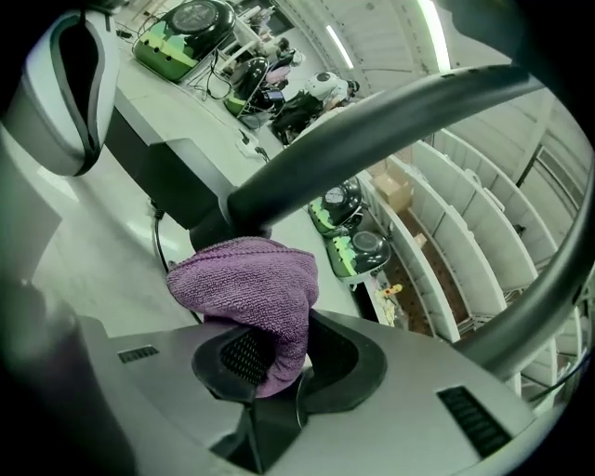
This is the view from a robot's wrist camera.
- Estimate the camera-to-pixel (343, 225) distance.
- 40.9 inches
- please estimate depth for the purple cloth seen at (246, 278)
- 3.0 inches
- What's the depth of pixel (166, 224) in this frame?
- 6.9 inches
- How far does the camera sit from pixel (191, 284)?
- 2.9 inches
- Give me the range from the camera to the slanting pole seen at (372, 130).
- 2.8 inches
